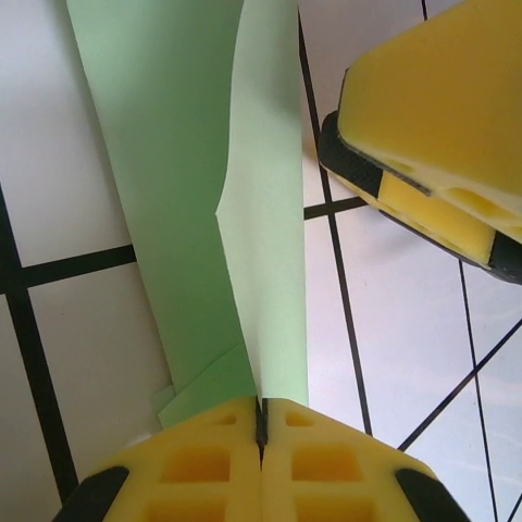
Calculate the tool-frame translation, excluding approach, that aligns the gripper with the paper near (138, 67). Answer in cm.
Shift 2.6 cm to the left and 6.9 cm up.

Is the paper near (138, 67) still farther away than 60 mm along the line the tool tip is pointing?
No

